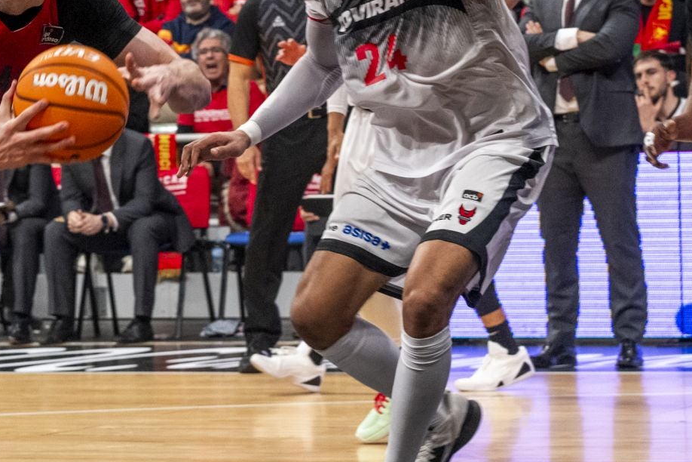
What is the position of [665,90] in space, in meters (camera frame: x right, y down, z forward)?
(2.05, -0.90, 12.20)

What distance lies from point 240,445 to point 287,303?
5369 millimetres

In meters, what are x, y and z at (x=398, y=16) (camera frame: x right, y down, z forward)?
(0.16, -0.66, 5.81)

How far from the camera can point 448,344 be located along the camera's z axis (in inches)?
216

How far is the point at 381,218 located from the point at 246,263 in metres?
4.72

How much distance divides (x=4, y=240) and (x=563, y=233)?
4404 mm

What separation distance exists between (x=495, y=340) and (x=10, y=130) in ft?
20.1

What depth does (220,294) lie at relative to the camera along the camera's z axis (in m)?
13.6

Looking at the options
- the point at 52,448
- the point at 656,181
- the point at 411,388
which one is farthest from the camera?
the point at 656,181

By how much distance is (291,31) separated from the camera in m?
10.2

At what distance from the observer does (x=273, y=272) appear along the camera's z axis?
1027 cm

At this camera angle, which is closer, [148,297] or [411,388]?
[411,388]

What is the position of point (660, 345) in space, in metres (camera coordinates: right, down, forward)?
(2.01, 0.73, 12.16)

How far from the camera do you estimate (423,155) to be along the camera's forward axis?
5.91 metres

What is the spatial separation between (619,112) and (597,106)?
131mm

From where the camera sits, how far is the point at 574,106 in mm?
11043

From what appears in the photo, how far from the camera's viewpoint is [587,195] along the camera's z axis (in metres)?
11.2

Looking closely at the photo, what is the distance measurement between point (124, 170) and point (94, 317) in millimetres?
1135

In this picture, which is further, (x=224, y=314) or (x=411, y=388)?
(x=224, y=314)

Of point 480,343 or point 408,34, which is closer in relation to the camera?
point 408,34

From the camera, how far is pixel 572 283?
11.2 metres

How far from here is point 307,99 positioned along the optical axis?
6091mm

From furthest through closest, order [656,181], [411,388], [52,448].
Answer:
1. [656,181]
2. [52,448]
3. [411,388]
